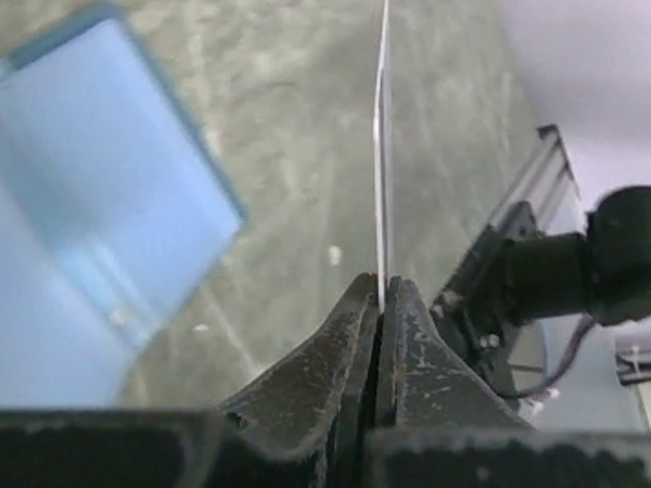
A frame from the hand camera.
Measured from the camera, the farther of the spot at pixel (300, 404) and the spot at pixel (573, 127) is the spot at pixel (573, 127).
The depth of the spot at pixel (642, 50) is 0.70 meters.
Behind the spot at pixel (481, 350), at a greater camera distance, sits the spot at pixel (523, 339), by 0.09 meters.
The distance of the spot at pixel (300, 404) from the spot at pixel (523, 339) is about 0.52 meters.
From the lens, the spot at pixel (454, 267) is about 0.49 meters away.
The depth at the spot at pixel (101, 258) is 0.25 meters.
The real-world distance between the spot at pixel (573, 127) and the spot at pixel (454, 267) is approximately 0.37 meters.
